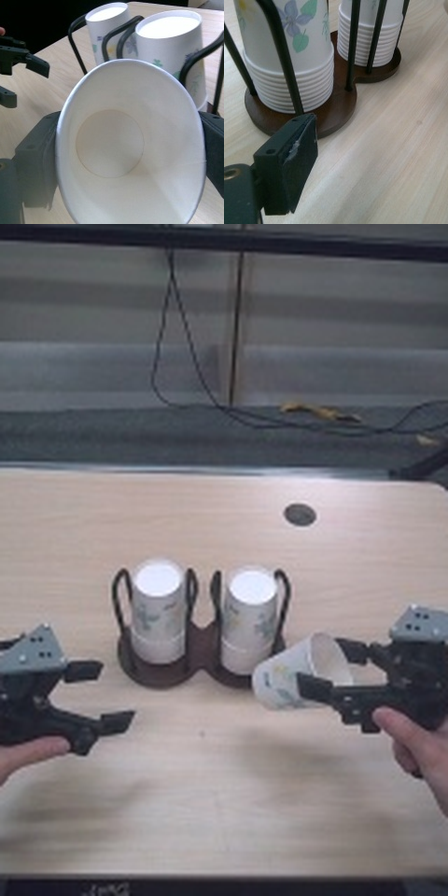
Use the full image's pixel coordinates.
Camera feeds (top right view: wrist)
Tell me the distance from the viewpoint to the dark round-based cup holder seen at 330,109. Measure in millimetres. ~199 mm.
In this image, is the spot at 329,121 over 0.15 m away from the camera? Yes.
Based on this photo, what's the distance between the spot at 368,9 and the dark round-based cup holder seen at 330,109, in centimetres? ~10.2 cm.
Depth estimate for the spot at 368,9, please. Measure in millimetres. ~191 mm.
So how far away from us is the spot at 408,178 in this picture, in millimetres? ~167 mm.
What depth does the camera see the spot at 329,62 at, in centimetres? ~17.5 cm.
